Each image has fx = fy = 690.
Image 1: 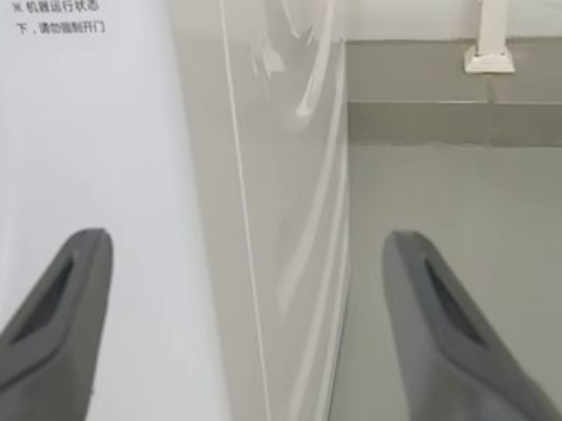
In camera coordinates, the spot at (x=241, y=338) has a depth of 10.9 inches.
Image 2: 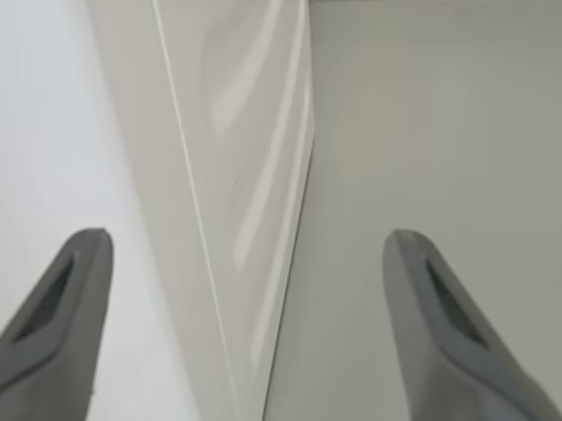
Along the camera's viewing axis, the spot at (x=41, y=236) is 9.1 inches out.
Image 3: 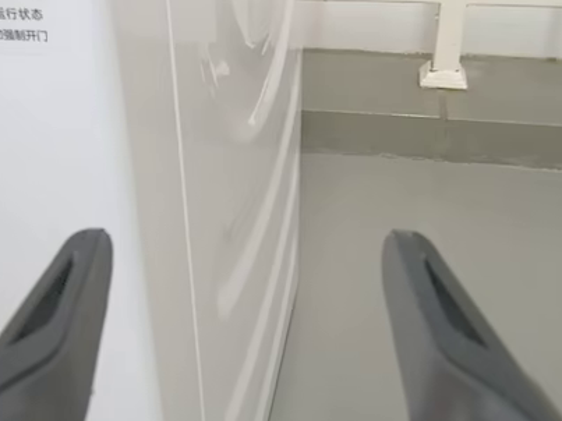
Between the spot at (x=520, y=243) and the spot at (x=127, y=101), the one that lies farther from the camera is the spot at (x=520, y=243).
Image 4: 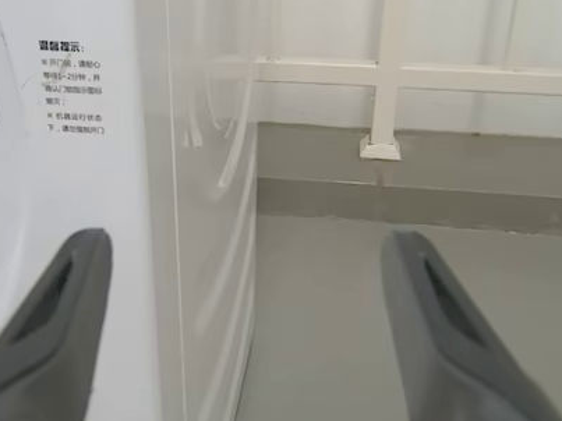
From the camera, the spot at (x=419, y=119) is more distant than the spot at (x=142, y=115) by 35.6 inches.
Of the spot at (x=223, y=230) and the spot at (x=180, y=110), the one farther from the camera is the spot at (x=223, y=230).
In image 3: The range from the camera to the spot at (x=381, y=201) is 34.4 inches.
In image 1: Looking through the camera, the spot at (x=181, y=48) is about 7.6 inches away.
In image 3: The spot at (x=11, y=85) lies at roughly 7.6 inches from the camera.
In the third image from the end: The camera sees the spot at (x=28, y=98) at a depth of 7.4 inches.
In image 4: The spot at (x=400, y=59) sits 41.9 inches from the camera.
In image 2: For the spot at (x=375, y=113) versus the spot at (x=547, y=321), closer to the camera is the spot at (x=547, y=321).
